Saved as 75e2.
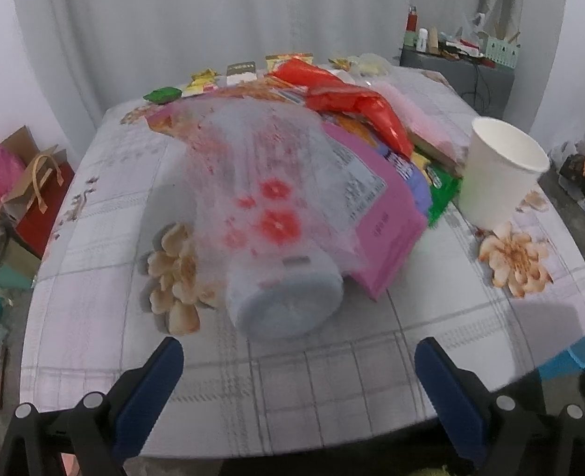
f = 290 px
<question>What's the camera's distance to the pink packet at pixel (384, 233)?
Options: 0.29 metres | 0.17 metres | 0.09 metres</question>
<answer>0.17 metres</answer>
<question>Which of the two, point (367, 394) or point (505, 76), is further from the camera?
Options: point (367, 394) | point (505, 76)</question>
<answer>point (505, 76)</answer>
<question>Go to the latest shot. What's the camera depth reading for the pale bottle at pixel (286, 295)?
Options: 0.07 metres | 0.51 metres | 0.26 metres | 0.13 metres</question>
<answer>0.13 metres</answer>
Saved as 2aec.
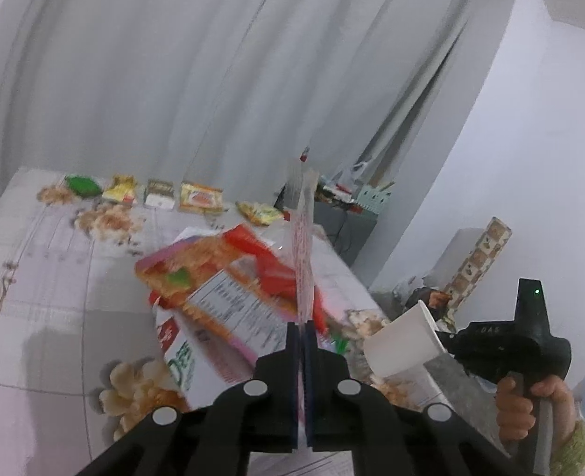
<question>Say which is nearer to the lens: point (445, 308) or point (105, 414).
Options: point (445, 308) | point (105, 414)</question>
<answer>point (105, 414)</answer>
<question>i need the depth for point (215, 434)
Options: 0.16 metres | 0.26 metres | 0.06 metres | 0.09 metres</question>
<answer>0.06 metres</answer>
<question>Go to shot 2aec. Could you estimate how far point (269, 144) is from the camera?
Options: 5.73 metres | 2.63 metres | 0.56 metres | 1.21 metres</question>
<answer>1.21 metres</answer>
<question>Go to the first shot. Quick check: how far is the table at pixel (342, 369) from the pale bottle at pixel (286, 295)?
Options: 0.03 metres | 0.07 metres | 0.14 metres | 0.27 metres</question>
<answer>0.07 metres</answer>
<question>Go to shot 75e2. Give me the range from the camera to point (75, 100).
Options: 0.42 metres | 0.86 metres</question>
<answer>0.86 metres</answer>
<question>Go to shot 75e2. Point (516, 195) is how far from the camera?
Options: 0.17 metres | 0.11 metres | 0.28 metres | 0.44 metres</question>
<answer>0.17 metres</answer>
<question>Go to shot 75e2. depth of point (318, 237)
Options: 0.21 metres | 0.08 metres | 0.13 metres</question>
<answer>0.13 metres</answer>
